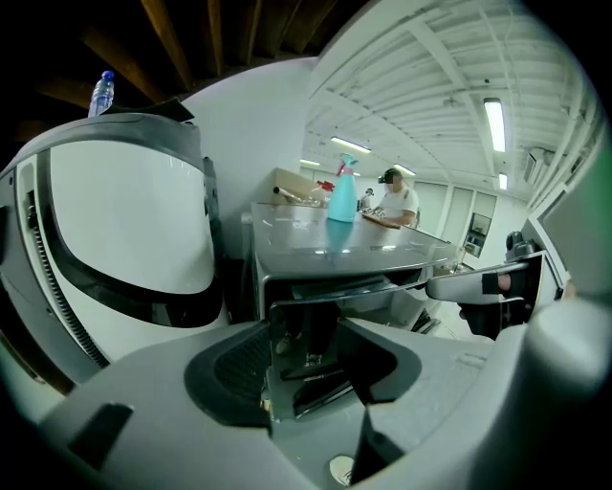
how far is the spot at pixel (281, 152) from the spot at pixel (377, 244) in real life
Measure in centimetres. 152.4 centimetres
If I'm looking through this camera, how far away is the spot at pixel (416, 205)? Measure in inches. 49.1 inches
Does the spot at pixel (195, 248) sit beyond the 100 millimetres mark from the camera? Yes
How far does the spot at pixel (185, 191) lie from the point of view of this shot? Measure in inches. 9.2 inches
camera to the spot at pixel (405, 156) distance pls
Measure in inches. 127.1 inches
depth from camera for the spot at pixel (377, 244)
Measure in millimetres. 186 millimetres
